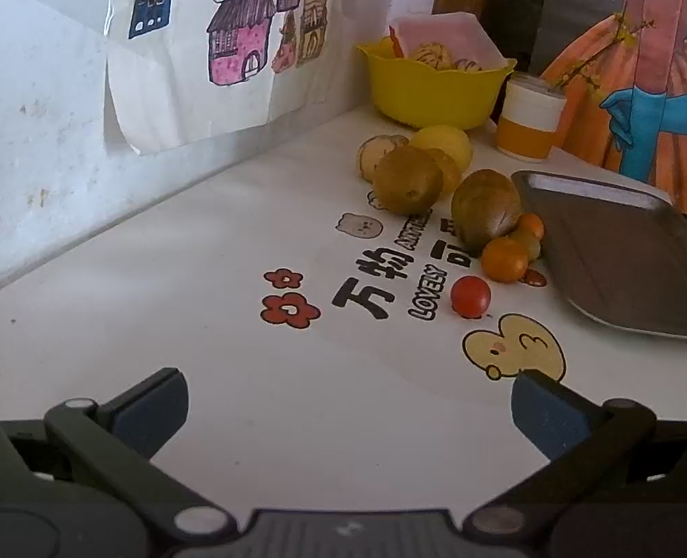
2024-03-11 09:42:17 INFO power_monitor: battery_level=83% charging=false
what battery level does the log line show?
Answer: 83%
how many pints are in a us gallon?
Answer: eight pints
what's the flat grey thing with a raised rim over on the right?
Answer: a metal tray
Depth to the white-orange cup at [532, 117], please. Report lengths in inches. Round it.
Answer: approx. 23 in
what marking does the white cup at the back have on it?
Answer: it has a wide orange band around it.
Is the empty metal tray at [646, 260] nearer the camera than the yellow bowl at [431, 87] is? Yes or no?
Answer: yes
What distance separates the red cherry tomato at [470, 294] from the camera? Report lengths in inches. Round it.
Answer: approx. 11 in
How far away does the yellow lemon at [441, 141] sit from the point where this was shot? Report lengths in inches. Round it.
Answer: approx. 18 in
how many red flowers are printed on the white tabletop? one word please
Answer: two
